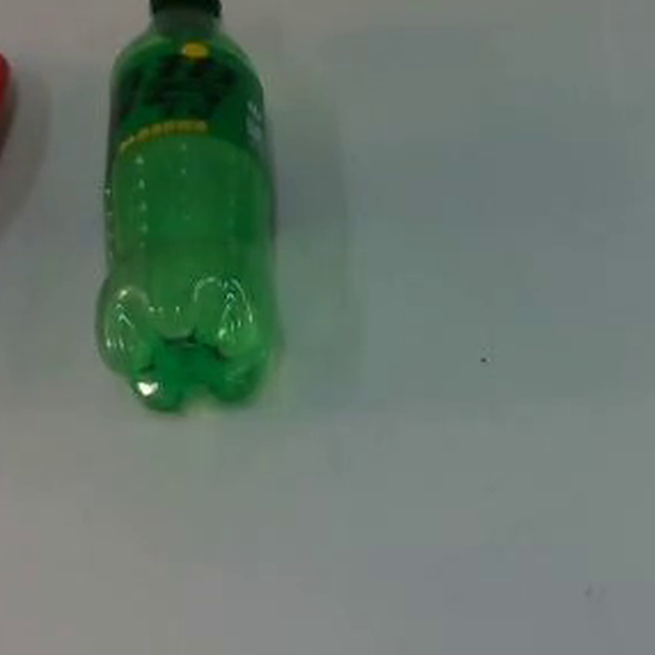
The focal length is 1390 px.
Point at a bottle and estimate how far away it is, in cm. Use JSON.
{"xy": [186, 308], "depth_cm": 48.9}
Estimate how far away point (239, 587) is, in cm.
46.5
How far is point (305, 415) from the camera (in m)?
0.513
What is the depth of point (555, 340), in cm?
53.4
